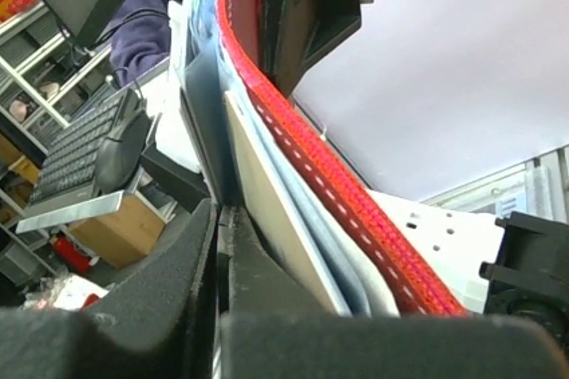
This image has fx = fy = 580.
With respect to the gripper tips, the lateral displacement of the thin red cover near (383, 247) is 31 mm to the right.
